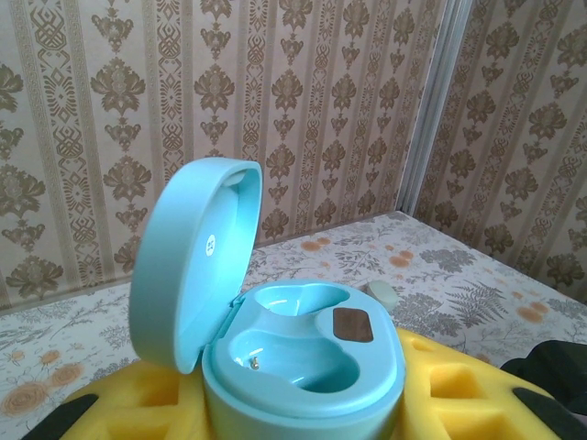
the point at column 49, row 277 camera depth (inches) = 21.2
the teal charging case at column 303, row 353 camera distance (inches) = 2.8
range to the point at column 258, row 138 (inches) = 25.8
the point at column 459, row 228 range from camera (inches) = 35.5
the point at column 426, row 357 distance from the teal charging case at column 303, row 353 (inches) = 1.0
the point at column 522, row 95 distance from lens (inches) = 29.0
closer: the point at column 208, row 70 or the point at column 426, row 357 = point at column 426, row 357
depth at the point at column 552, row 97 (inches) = 27.4
